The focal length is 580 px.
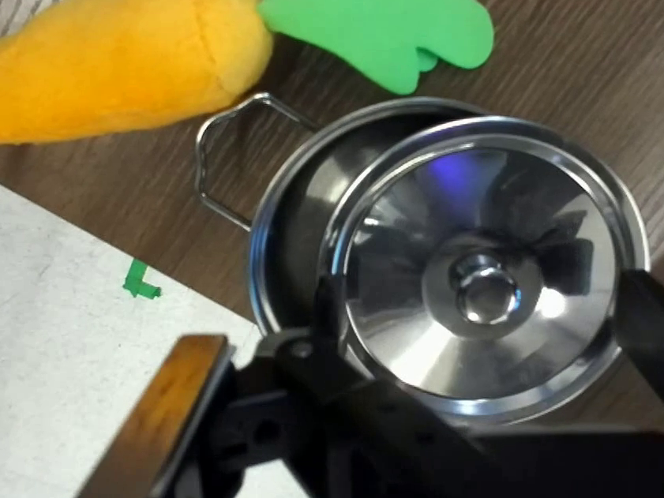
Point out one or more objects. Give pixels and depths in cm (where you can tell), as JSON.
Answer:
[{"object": "shiny silver pot", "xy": [260, 243], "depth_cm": 17.5}, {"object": "knob", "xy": [487, 295], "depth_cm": 16.4}, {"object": "orange carrot toy", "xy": [119, 62], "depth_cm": 14.3}, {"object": "round silver lid", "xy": [405, 330]}]

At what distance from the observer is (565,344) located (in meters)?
0.172

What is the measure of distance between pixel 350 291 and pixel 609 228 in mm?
78

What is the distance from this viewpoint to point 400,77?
0.159m

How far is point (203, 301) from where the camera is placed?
94.3 cm

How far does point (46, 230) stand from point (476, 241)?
2.859 feet

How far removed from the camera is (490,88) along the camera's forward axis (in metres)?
0.178

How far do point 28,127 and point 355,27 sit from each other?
0.088m

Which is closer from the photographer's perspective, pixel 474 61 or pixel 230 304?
pixel 474 61

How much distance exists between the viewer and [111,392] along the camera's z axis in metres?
0.993

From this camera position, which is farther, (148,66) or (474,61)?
(474,61)

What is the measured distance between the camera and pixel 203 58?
5.59 inches

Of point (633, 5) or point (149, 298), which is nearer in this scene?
point (633, 5)

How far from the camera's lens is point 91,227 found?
0.195m

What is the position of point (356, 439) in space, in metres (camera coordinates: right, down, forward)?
(0.004, 0.033, 0.102)

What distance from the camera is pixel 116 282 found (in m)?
0.931

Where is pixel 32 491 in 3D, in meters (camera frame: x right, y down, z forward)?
(-0.505, 0.413, 1.053)

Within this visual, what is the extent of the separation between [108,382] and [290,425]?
956 millimetres
